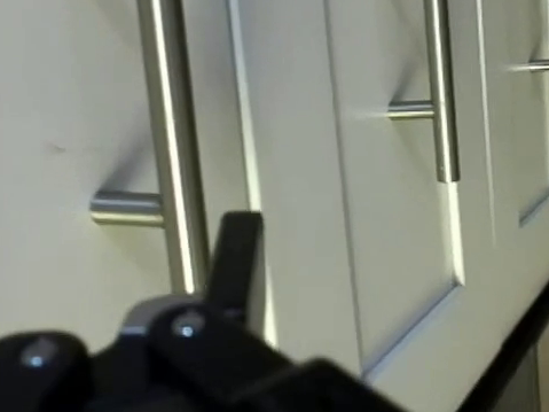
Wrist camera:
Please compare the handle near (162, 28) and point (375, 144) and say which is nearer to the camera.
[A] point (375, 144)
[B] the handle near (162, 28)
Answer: B
